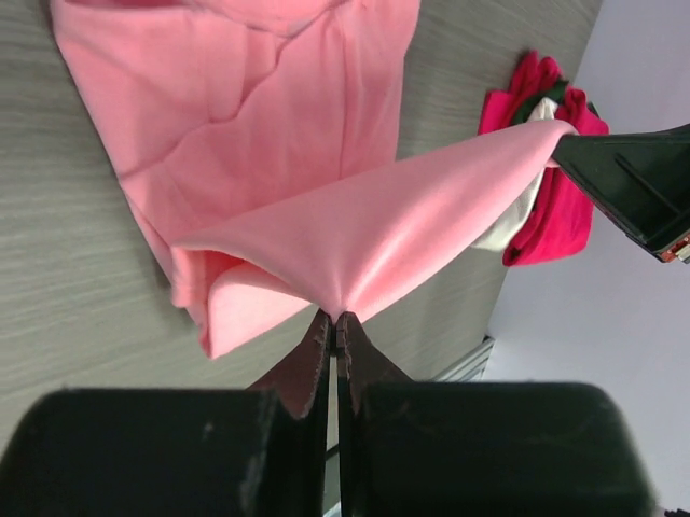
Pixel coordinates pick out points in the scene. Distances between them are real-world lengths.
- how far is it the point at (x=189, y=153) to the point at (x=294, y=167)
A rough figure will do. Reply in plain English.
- The vector from the point at (x=189, y=153) to the point at (x=294, y=167) has a length of 8 centimeters.
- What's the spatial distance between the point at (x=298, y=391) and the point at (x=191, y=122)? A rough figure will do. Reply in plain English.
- The point at (x=298, y=391) and the point at (x=191, y=122) are 20 centimeters apart.
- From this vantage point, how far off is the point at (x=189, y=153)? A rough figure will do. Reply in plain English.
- Seen from the camera, the point at (x=189, y=153) lies at a depth of 24 centimeters.
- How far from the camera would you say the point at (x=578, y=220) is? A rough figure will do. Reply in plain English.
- From where the picture was taken, the point at (x=578, y=220) is about 58 centimeters away.
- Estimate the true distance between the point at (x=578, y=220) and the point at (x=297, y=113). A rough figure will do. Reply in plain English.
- The point at (x=578, y=220) and the point at (x=297, y=113) sit about 47 centimeters from each other.
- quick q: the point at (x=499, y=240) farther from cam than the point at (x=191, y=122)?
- Yep
